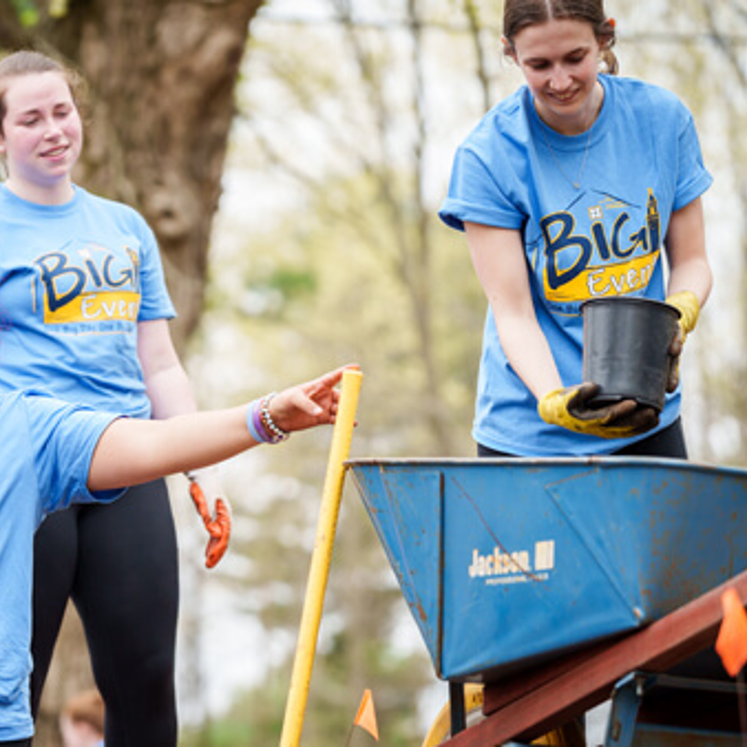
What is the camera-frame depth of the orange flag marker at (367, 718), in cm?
546.1
